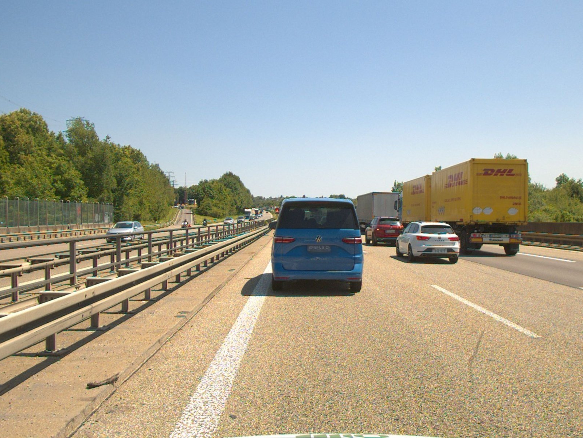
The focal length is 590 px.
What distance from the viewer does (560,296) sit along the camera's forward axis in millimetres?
11713

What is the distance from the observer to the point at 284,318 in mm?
8864

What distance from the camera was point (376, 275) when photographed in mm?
15329

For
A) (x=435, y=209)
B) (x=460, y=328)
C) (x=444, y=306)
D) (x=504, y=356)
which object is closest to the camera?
(x=504, y=356)

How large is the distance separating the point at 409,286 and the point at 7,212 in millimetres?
45693

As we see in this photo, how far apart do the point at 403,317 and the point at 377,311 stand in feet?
2.31

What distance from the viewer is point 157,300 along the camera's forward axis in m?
9.95

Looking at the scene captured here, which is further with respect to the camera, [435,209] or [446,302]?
[435,209]

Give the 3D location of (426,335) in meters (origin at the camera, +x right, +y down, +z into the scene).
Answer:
(1.74, 1.44, 7.55)

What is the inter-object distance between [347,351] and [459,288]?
7.05 m

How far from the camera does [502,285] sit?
13593 mm

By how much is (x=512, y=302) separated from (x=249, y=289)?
5191 millimetres

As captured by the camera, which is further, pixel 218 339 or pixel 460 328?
pixel 460 328

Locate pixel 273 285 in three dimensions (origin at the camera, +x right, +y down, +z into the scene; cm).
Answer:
(-39, 140, 1293)

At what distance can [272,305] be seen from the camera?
1011 cm

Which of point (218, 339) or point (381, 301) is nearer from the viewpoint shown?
point (218, 339)

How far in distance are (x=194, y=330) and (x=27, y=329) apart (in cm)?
317

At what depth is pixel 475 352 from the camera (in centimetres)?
671

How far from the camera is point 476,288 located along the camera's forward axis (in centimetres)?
1297

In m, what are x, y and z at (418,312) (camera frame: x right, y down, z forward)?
(2.07, 1.45, 9.51)

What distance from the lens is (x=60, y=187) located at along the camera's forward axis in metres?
70.8

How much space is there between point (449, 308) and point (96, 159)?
246ft

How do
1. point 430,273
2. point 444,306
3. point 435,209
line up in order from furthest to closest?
point 435,209
point 430,273
point 444,306
